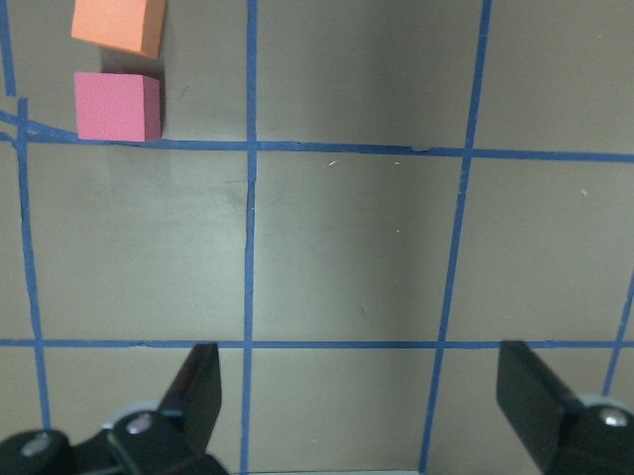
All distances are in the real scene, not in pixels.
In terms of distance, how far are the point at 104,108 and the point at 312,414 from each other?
16.12 inches

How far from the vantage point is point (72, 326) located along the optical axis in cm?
51.3

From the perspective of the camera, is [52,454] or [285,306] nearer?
[52,454]

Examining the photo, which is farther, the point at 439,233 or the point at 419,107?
the point at 439,233

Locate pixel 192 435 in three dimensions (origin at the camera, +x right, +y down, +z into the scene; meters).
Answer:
(-0.031, 0.047, 0.109)

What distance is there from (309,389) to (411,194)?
26.2 cm

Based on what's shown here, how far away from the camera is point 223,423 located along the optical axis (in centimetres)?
55.0

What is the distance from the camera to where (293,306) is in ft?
1.735

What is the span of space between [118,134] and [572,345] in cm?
57.2

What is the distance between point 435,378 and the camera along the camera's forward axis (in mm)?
564

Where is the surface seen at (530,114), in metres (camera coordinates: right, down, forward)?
(0.233, -0.137, 0.511)

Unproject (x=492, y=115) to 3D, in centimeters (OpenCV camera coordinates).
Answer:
(18.9, -13.4, 50.5)

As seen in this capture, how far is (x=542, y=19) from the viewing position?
0.482 m

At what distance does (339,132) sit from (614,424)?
424mm

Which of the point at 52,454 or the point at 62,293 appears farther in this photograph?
the point at 62,293

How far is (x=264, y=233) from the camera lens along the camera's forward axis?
0.508 m

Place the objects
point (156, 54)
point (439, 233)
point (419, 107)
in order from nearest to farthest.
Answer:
point (156, 54)
point (419, 107)
point (439, 233)

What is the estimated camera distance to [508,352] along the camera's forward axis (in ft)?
0.433

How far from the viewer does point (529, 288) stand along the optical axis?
553 mm

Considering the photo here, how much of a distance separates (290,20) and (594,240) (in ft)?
1.413

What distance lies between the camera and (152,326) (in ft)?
1.708

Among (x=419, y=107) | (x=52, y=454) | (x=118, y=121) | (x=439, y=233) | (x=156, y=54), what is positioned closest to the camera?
(x=52, y=454)

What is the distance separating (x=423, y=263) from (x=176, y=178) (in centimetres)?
29.2
